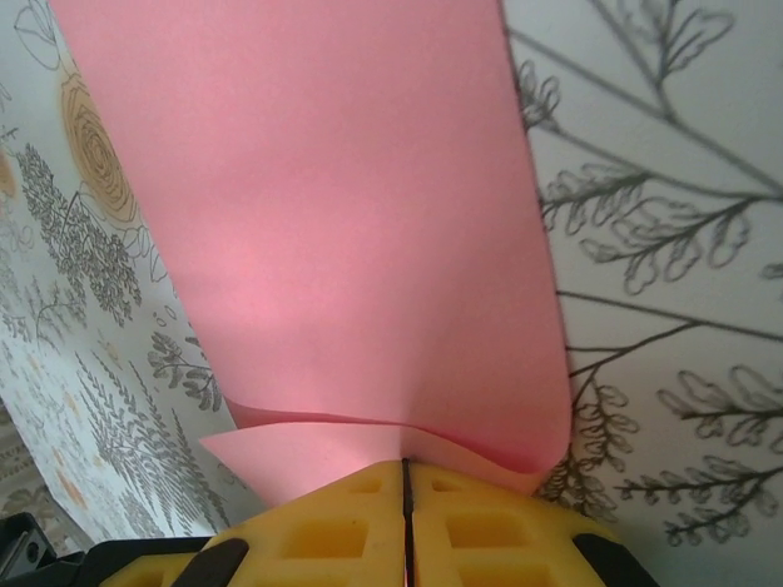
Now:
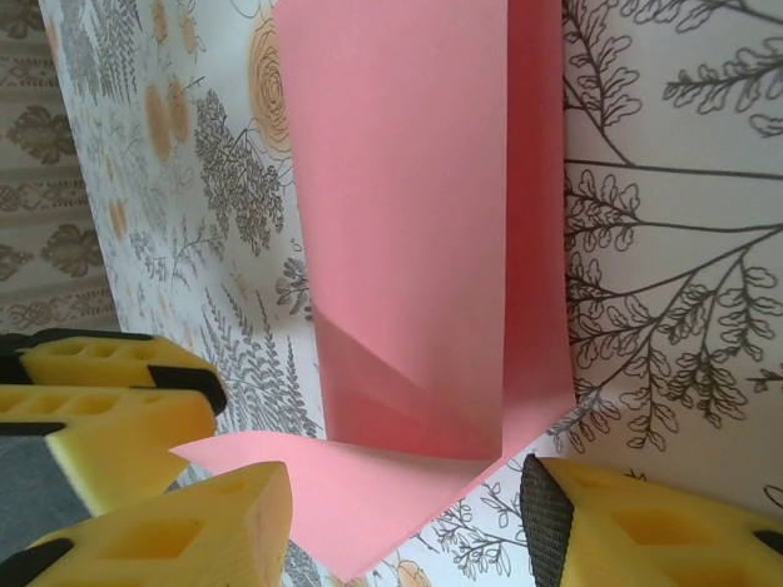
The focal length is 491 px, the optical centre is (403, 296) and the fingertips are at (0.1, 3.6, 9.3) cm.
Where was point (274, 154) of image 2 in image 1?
[115, 223]
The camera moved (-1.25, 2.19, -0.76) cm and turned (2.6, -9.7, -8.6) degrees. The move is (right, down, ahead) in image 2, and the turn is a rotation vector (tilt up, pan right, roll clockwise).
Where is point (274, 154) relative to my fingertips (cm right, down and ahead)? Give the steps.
Match in image 1: (115, 223)
Lens distortion: small
Without the rotation = (115, 223) rotated by (-2.6, 9.7, 8.6) degrees = (230, 218)
Shift in y = 218 - 154 = 64 px
Pixels from centre = 218 - 296 = -78 px
Depth = (focal length * move down - pixels from centre * move ahead) / shift = (491 * 2.19 - (-78) * (-0.76)) / 64 = (1075.29 - 59.28) / 64 = 1016.01 / 64 = 15.9 cm
Right of the camera = (x - centre x) * depth / focal length = (274 - 403) * 15.9 / 491 = -4.2 cm
Down from the camera = (y - centre y) * depth / focal length = (154 - 296) * 15.9 / 491 = -4.6 cm
From the fingertips = (right, down, depth) - fingertips = (-4.2, -4.6, 15.9) - (0.1, 3.6, 9.3) = (-4.3, -8.2, 6.6) cm
If I closed now, would that point be between the fingertips? no
